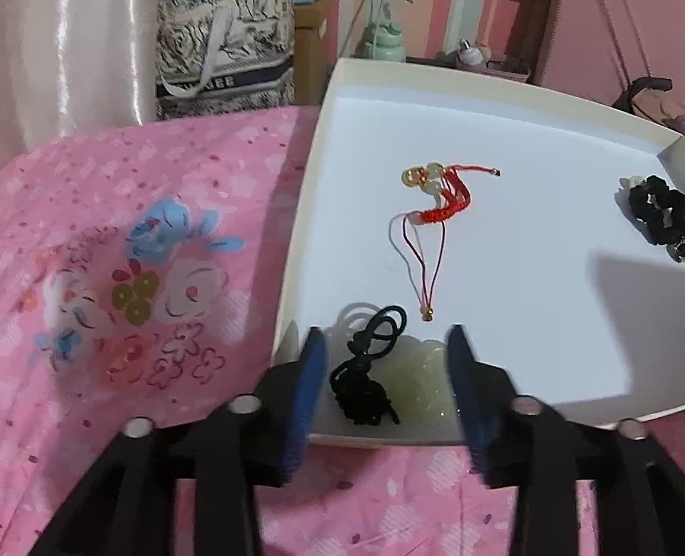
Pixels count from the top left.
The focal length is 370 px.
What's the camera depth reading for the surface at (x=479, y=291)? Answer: I'd say 6.7 in.
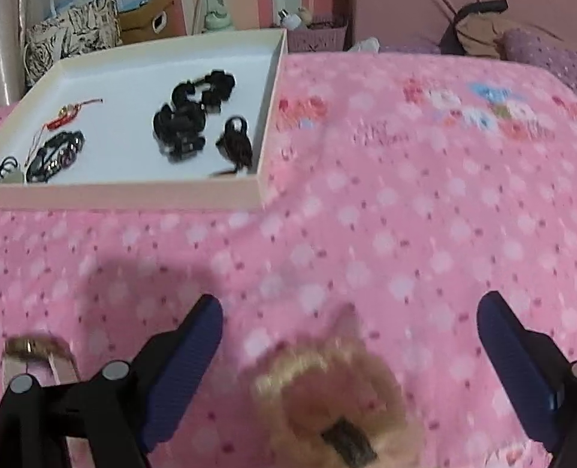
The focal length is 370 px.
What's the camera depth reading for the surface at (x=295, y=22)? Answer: I'd say 37.9 in.
